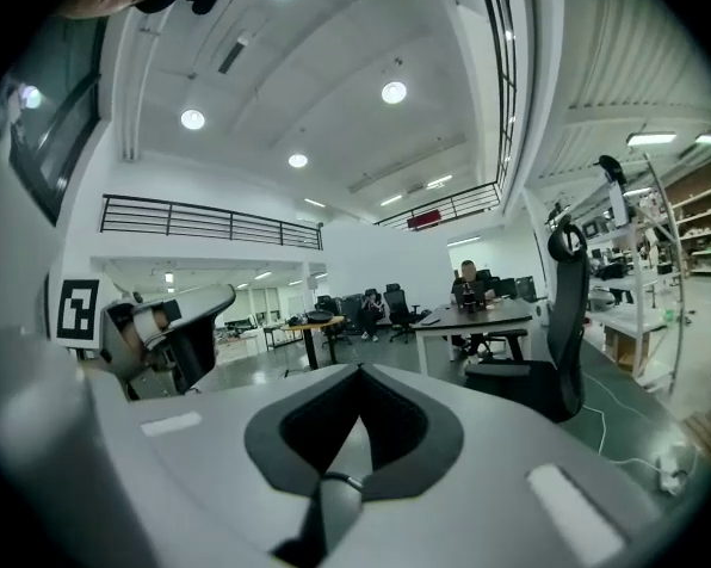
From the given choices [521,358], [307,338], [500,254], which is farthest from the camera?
[500,254]

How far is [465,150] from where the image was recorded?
502.0 cm

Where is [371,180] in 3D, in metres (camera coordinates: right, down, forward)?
(0.635, -4.171, 6.665)

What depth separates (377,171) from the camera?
621.0 centimetres

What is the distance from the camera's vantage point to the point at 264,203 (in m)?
4.91

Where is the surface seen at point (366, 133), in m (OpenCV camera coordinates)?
(0.308, -4.456, 4.374)

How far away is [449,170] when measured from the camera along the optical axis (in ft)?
20.16

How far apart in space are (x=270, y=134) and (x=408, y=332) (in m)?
6.16

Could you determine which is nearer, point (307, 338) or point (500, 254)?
point (307, 338)

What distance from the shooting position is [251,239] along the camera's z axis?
4.29 meters

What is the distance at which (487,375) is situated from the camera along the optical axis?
0.49 meters

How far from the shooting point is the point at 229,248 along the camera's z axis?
12.151 feet

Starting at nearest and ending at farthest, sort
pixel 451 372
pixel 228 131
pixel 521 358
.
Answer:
pixel 521 358 < pixel 451 372 < pixel 228 131

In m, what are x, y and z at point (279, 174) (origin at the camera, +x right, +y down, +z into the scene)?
(-2.520, -3.572, 5.162)

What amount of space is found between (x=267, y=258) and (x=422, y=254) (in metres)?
3.87

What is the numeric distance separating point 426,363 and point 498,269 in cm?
531.8

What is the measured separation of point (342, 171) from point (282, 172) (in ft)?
7.19

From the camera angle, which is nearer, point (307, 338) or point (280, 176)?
point (307, 338)

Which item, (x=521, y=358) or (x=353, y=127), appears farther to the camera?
(x=353, y=127)

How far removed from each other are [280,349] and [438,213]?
5.93 metres

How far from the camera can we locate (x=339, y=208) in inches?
274.04

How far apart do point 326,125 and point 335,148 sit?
3.082 ft

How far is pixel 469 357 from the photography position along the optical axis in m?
1.84
